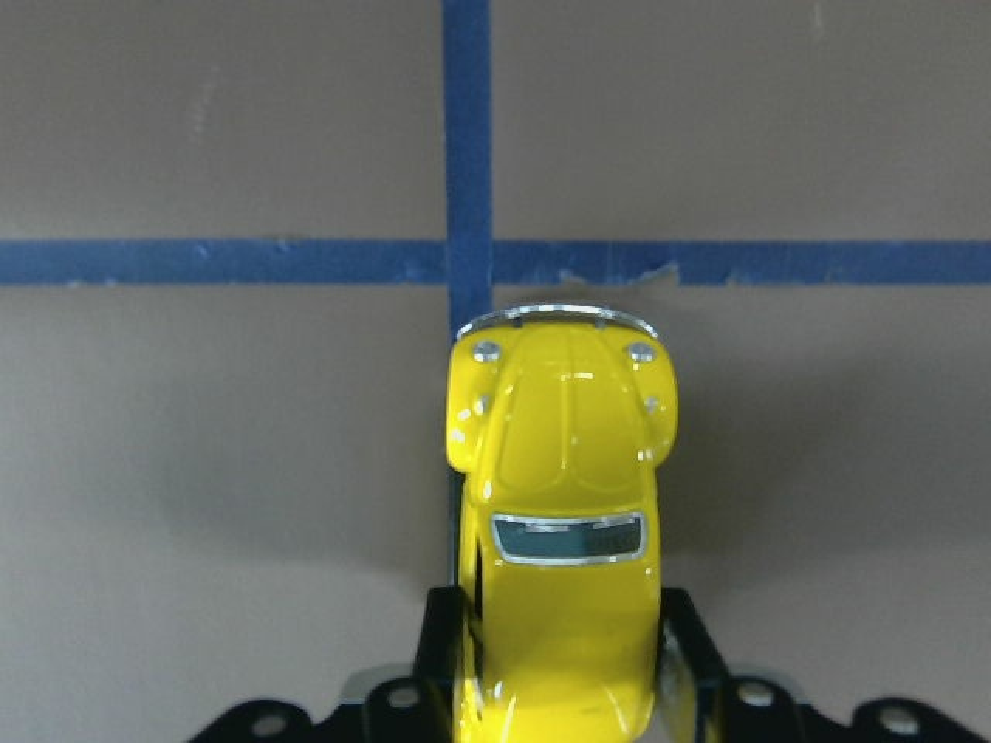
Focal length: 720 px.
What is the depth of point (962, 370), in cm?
16.7
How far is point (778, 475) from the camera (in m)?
0.17
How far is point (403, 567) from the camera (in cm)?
17.2
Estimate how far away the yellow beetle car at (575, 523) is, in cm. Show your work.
Real size ≈ 3.8 cm
Edges: (460, 523), (658, 523)
Apparent size = 658 - 460 = 198 px
Distance = focal length · real size / apparent size = 720 · 3.8 / 198 = 13.8 cm
